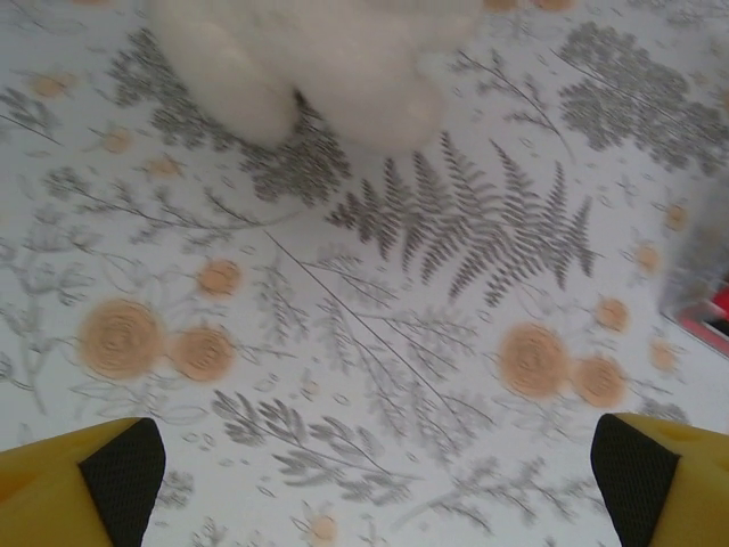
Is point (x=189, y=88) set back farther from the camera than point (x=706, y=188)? nope
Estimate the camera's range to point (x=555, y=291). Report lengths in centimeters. In camera coordinates, point (x=555, y=291) has a depth of 25.4 cm.
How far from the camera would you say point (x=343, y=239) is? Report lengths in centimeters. Judging by eye, point (x=343, y=239) is 24.3 cm from the camera.
